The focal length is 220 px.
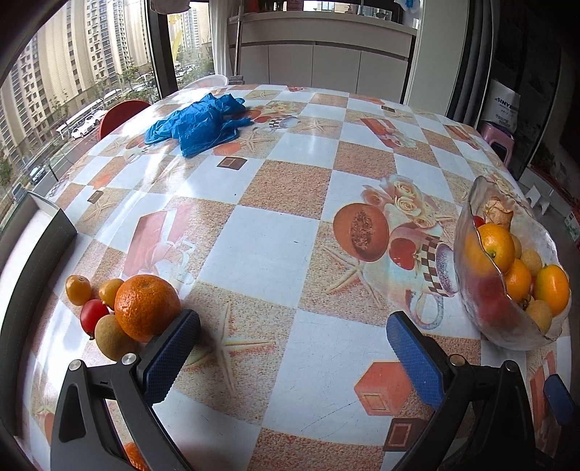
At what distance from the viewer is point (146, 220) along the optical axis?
157 millimetres

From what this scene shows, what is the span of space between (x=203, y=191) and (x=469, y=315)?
0.225 meters

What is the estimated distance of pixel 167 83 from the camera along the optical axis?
849mm

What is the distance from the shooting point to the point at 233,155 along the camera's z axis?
208 millimetres

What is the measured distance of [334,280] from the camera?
5.04 inches

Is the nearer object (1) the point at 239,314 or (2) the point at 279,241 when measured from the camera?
(1) the point at 239,314

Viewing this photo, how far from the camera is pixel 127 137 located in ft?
0.892

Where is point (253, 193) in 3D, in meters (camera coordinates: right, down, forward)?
(-0.031, -0.043, 0.172)

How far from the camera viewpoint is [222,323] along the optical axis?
0.367 ft

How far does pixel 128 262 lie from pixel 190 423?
0.118m

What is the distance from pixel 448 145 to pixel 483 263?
28.2 centimetres

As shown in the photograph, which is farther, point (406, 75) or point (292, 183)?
point (406, 75)

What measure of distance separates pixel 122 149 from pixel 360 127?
1.158 feet

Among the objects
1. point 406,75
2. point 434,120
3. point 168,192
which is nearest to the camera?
point 168,192

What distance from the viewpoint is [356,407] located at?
0.281 ft

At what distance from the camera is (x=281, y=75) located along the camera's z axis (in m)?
1.140

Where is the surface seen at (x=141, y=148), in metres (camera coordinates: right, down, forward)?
(-0.213, -0.142, 0.240)

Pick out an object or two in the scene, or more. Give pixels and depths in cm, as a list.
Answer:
- worktop [268, 254]: 13.8 cm
